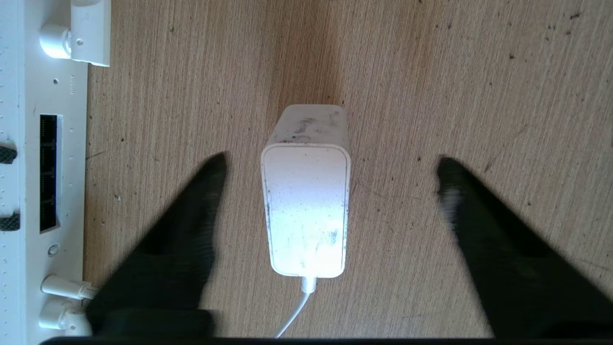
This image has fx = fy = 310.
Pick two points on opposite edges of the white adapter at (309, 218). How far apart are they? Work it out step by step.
Actual span ≈ 3.1 cm
Edges: (266, 222), (347, 215)
Span in the image = √((347 − 266)² + (222 − 215)²) = 81 px
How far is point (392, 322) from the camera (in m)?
0.182
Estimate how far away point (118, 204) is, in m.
0.188
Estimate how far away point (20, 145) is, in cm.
14.0
